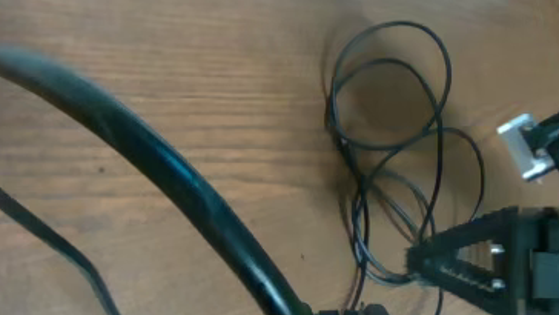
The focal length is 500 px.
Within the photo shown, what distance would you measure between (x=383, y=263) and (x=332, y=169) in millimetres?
102

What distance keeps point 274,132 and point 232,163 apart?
5.2 centimetres

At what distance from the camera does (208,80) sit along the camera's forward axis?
42.2 centimetres

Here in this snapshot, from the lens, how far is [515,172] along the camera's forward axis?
0.641 m

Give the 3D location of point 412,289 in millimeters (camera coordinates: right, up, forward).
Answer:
(131, -130, 477)

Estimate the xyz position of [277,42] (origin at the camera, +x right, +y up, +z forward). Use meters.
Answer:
(0.000, 0.109, 0.476)

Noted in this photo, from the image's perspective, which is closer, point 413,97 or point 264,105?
point 264,105

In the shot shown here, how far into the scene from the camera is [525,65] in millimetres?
747

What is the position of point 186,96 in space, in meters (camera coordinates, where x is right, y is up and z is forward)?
(-0.072, 0.049, 0.407)

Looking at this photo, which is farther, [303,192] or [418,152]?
[418,152]

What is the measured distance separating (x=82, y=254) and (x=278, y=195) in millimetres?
158

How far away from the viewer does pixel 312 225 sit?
1.431 feet

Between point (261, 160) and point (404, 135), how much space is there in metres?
0.190

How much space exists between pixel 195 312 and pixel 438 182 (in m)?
0.313

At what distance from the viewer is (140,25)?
1.323 feet

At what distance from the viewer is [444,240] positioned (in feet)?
1.021

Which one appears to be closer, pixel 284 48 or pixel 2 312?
pixel 2 312

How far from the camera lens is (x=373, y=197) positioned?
19.09 inches

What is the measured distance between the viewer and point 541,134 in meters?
0.301

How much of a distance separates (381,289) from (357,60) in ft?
0.784

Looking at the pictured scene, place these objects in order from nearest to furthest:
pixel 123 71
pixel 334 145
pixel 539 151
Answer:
pixel 539 151 → pixel 123 71 → pixel 334 145

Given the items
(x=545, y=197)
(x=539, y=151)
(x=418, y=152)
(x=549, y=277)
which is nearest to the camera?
(x=549, y=277)

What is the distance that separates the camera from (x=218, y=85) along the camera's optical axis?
0.426 meters
